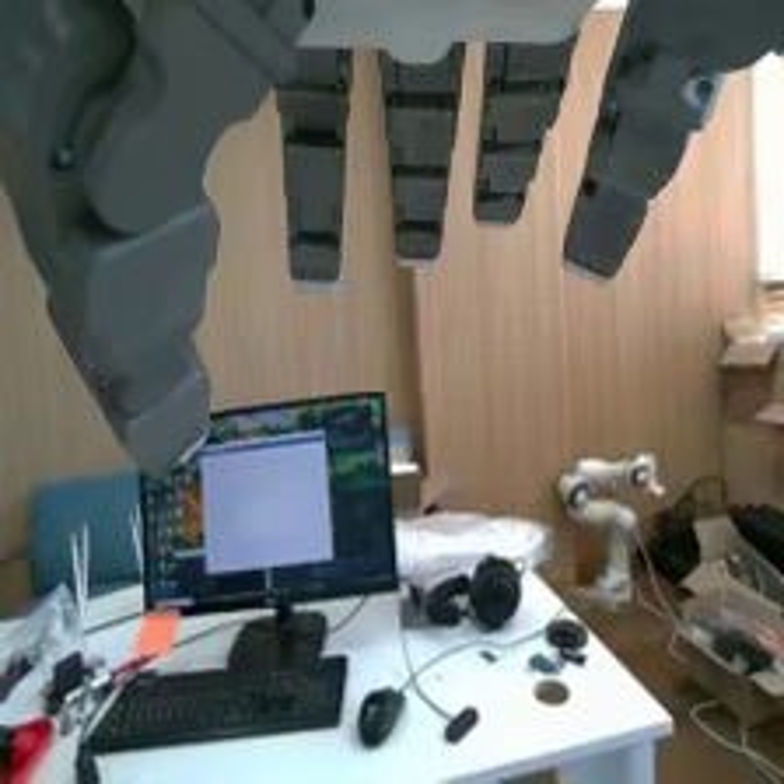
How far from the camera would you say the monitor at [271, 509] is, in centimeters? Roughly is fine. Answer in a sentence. Seen from the camera, the monitor at [271, 509] lies at a depth of 102 cm.
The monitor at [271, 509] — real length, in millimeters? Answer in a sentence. In real life, the monitor at [271, 509] is about 535 mm long.
